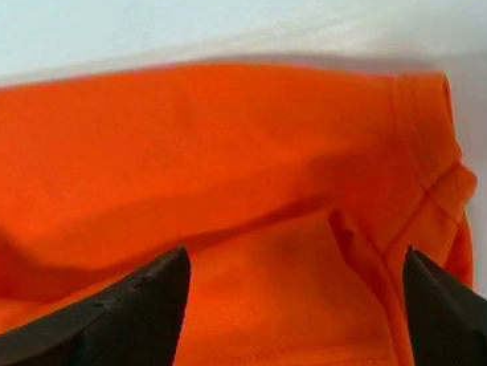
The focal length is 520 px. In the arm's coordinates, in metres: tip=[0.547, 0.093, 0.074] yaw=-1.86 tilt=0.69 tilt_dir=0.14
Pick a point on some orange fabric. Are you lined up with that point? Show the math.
Orange fabric: at (295, 181)
Going straight down, the gripper lands at: (324, 231)
Offset right in the picture ≈ -0.015 m
Offset up in the picture ≈ 0.014 m
Picture right, in the arm's axes = (cos(yaw), sin(yaw)) = (cos(-1.86), sin(-1.86)) = (-0.285, -0.958)
Picture up, in the arm's axes = (-sin(yaw), cos(yaw)) = (0.958, -0.285)
Move = offset right × picture right + offset up × picture up = -0.015 × (-0.285, -0.958) + 0.014 × (0.958, -0.285) = (0.018, 0.010) m
New position = tip + move = (0.547, 0.093) + (0.018, 0.010) = (0.565, 0.103) m
Length of the move = √(0.018² + 0.010²) = 0.021 m
Lined up (within 0.02 m)? 0.021 ≥ 0.02, so no
